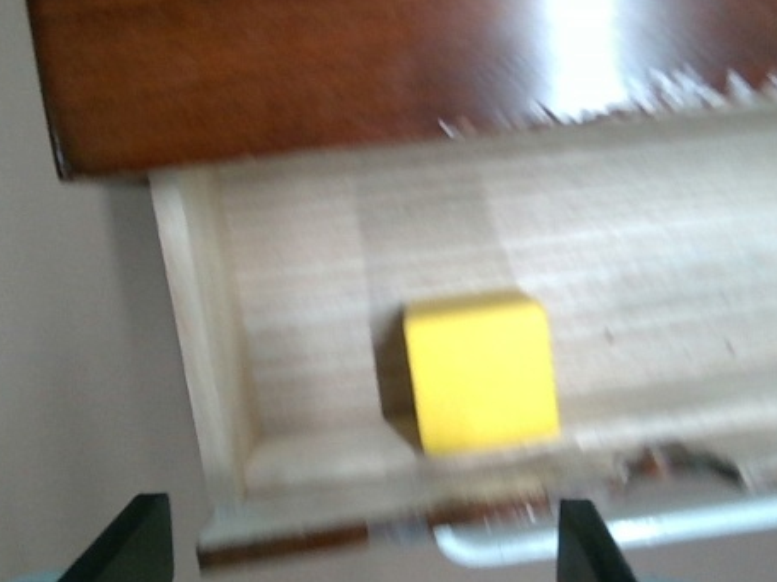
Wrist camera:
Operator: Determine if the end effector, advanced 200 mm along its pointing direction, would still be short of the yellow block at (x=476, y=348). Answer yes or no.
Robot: No
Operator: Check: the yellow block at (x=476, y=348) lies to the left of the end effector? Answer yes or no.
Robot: No
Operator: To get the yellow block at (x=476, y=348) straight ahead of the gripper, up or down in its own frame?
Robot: Up
